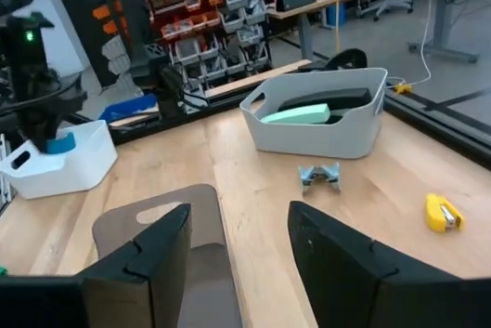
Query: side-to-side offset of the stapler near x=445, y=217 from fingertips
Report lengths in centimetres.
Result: Right 21.4 cm
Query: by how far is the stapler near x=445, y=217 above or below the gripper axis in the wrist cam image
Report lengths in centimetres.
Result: Down 9.3 cm
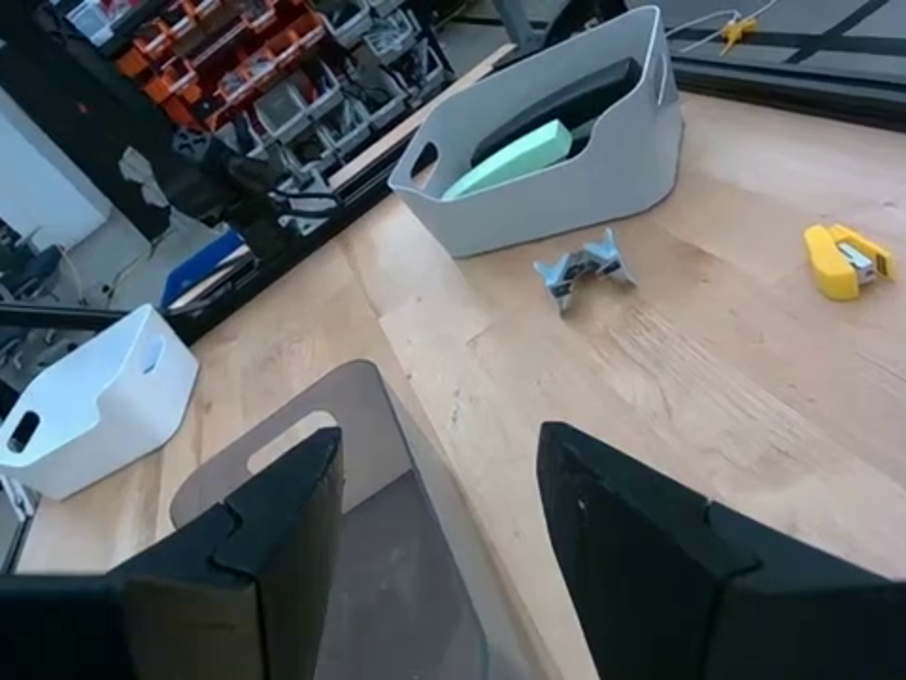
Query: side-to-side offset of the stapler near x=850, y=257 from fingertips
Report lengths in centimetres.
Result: Right 20.2 cm
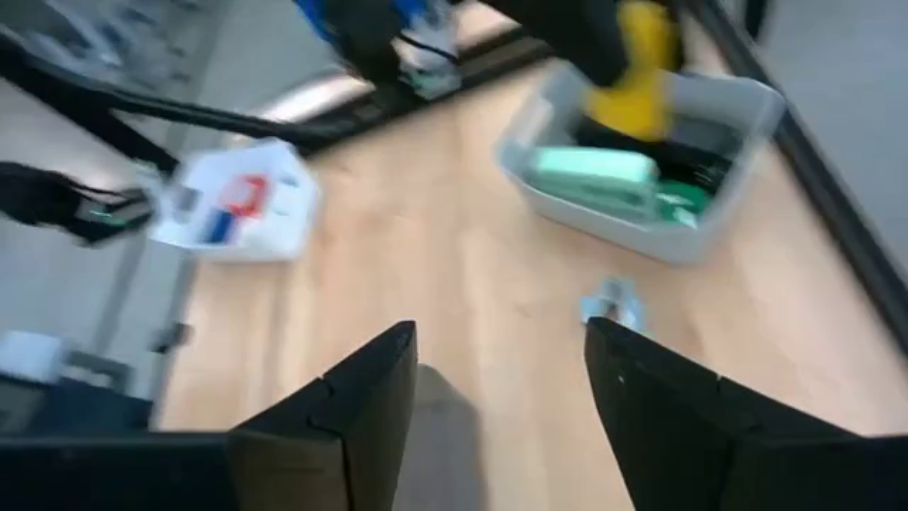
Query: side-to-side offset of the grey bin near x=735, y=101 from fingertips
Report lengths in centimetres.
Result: Right 21.0 cm
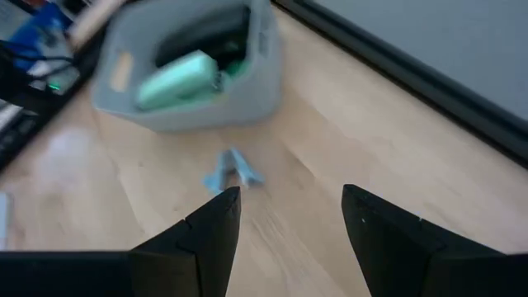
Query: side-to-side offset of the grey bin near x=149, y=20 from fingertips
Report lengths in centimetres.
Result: Left 15.1 cm
